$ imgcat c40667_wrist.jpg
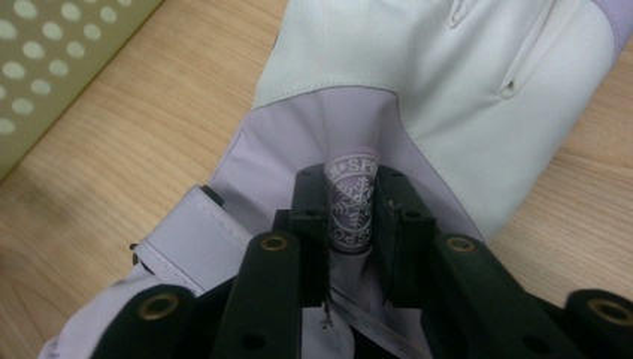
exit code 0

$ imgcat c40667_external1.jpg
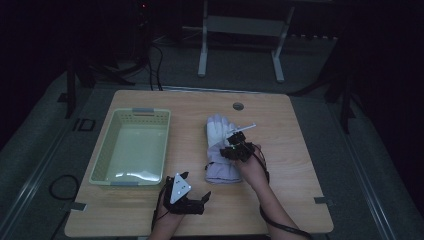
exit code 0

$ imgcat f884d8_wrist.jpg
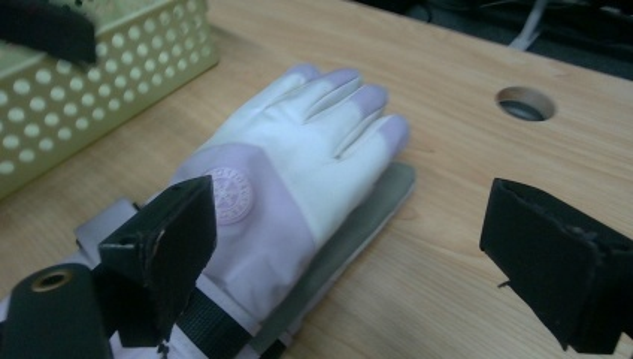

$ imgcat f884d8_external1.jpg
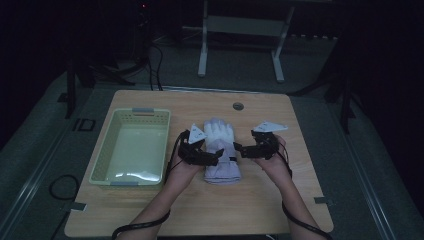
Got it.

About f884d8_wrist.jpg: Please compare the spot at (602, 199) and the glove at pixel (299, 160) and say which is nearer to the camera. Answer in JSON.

{"answer": "glove at pixel (299, 160)"}

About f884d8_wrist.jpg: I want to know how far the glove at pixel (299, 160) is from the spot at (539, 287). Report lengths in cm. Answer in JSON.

{"answer_cm": 12.1}

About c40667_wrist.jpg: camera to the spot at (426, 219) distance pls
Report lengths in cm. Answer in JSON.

{"answer_cm": 7.4}

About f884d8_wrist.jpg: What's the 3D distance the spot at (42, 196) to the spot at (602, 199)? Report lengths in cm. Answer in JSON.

{"answer_cm": 41.9}

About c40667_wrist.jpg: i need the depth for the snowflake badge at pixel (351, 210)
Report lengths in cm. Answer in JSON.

{"answer_cm": 9.2}

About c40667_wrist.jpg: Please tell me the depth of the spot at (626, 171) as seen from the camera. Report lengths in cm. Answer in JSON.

{"answer_cm": 14.7}

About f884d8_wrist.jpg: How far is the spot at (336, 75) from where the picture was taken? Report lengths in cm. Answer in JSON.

{"answer_cm": 22.2}

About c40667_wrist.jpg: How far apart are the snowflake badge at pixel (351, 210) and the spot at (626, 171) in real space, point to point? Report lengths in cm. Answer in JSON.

{"answer_cm": 14.3}

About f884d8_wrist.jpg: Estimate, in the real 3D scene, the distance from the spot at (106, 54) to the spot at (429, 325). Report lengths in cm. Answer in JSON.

{"answer_cm": 30.5}

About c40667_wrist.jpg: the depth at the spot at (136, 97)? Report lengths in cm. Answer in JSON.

{"answer_cm": 20.6}

